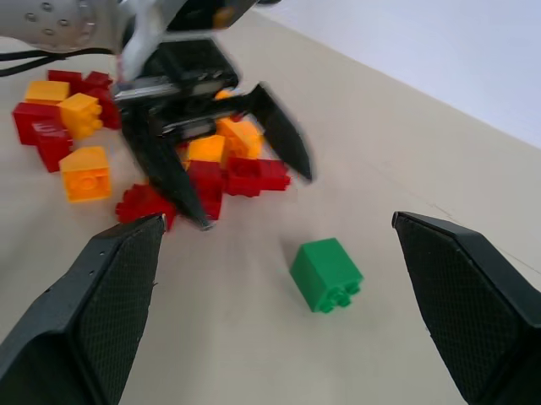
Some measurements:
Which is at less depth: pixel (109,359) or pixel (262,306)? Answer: Pixel (109,359)
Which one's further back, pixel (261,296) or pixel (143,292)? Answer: Pixel (261,296)
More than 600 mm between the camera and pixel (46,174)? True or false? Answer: False
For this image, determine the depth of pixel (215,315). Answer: About 205 mm
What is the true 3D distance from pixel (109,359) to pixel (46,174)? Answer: About 247 mm
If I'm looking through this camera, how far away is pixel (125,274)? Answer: About 73 mm
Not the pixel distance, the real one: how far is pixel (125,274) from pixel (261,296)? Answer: About 160 mm
